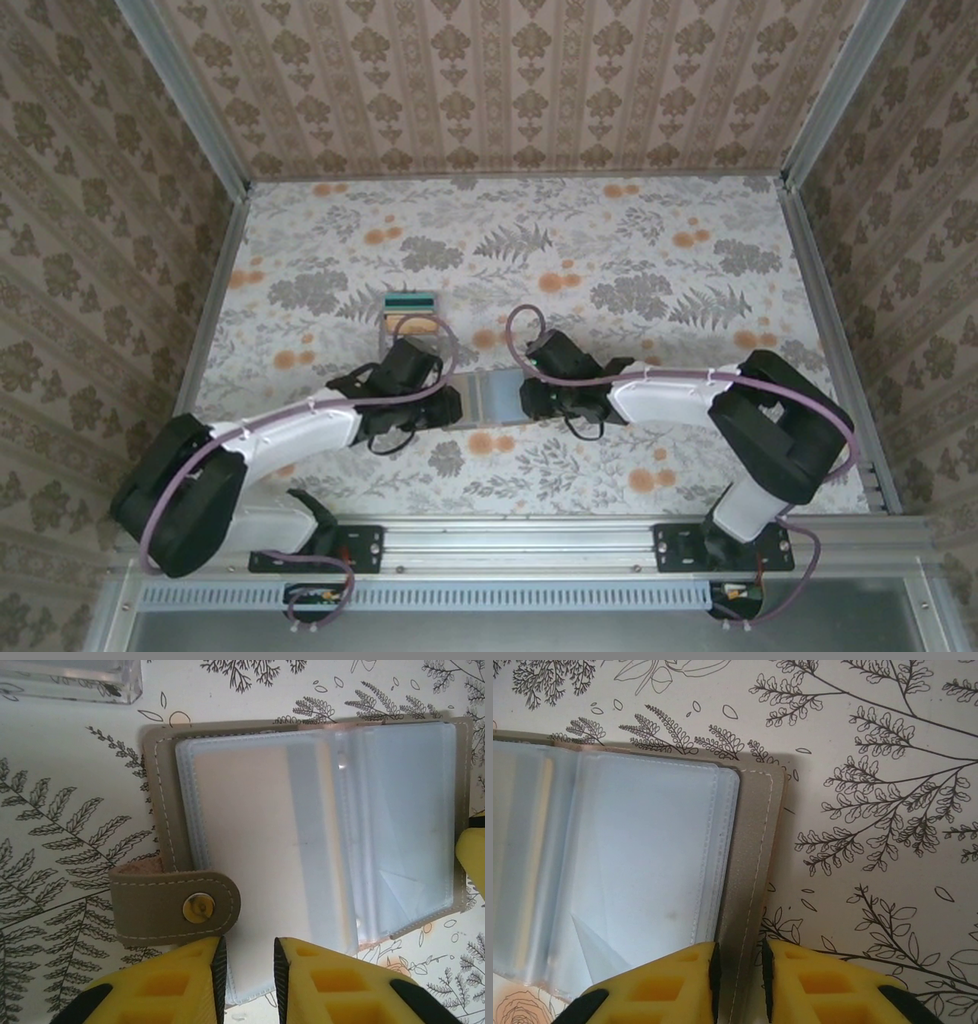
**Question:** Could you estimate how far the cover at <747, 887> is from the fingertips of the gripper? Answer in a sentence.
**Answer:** It measures 0.8 in.

